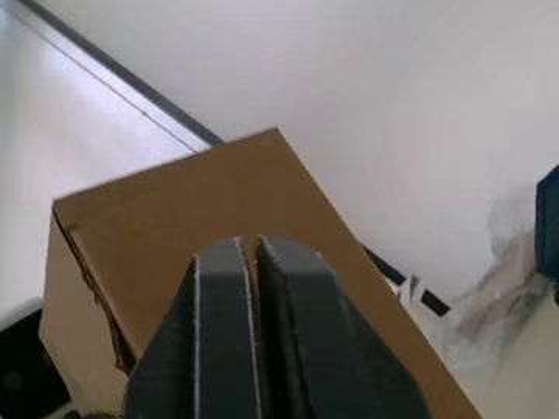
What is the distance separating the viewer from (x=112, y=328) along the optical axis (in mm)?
121

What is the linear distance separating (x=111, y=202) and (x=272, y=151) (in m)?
0.044

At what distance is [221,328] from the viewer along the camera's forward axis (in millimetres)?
69

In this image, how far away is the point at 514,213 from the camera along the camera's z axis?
2.442ft

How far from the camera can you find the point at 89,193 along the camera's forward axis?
131mm

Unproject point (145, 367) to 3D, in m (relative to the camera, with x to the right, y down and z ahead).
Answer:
(-0.015, 0.018, 0.067)

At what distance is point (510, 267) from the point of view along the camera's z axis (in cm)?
67.6

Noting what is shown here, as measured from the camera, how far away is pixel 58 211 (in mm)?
126

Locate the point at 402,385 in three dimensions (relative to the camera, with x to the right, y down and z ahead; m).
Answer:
(0.013, 0.019, 0.066)

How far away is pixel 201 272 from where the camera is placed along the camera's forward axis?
0.079m

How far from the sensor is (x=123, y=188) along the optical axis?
0.130 m

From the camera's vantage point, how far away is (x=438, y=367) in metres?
0.135

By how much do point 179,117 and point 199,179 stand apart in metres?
0.813

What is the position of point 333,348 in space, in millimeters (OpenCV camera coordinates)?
(6, 15, 68)
